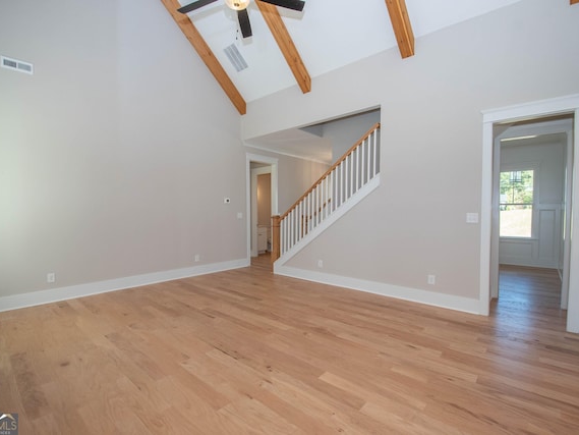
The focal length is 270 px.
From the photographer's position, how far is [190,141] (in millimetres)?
5024

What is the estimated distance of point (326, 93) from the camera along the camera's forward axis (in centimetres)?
447

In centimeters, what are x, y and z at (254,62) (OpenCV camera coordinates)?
(-64, -281, 483)

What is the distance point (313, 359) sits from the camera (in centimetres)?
221

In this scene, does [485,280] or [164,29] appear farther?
[164,29]

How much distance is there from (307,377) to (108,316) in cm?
253

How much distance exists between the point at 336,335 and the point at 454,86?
3.24 m

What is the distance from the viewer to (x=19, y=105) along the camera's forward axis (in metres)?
3.28

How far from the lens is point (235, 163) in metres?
5.81

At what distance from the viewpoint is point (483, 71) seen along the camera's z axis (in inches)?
125

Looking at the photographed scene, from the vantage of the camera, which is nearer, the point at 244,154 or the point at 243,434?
the point at 243,434

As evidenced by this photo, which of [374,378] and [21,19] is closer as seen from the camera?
[374,378]

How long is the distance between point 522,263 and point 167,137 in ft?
26.3

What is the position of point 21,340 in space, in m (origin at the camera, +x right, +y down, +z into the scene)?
(-2.55, 1.17, 2.44)

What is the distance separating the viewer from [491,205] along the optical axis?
333 cm

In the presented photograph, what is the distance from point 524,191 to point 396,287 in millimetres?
4813

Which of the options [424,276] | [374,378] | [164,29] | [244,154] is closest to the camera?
[374,378]

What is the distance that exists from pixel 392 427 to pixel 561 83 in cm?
355

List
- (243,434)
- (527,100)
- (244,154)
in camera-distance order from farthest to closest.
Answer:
(244,154) > (527,100) > (243,434)

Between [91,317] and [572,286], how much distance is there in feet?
17.0

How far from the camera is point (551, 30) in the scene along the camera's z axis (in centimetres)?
283

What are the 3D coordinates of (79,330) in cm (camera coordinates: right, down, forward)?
(-218, 117, 268)

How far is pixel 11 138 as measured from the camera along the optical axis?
3225 mm
